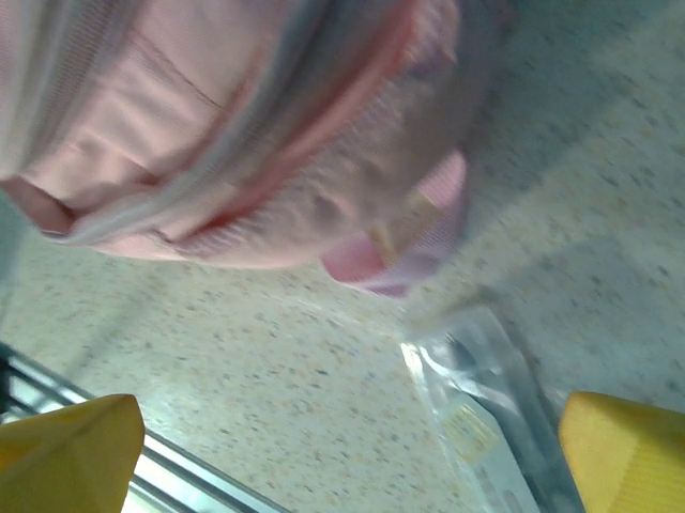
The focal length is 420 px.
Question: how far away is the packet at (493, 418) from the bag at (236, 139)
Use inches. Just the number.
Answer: 5.6

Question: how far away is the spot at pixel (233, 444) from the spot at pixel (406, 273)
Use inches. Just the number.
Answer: 6.2

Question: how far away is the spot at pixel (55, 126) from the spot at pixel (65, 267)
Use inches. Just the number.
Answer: 7.3

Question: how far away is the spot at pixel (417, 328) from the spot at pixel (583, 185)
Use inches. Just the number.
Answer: 3.5

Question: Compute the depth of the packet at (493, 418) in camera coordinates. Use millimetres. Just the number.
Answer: 166

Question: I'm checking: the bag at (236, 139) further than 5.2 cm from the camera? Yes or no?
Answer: yes

